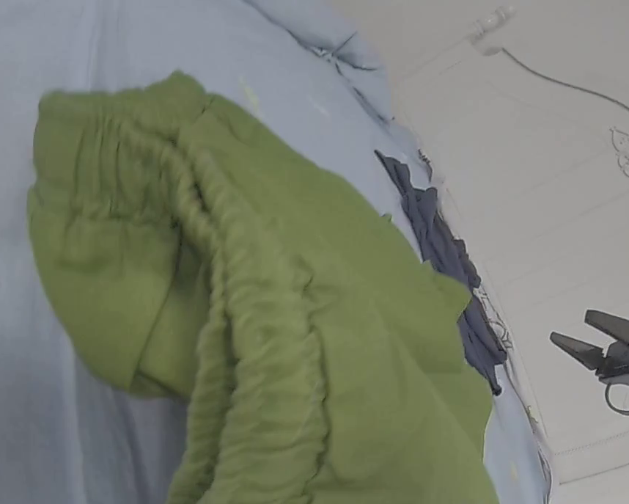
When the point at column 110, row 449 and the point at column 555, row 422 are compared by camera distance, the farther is the point at column 555, row 422.
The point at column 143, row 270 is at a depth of 4 inches.
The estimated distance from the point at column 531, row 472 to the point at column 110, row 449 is 32 inches.
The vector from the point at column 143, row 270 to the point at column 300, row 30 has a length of 28 inches.
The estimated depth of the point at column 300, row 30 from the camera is 27 inches.
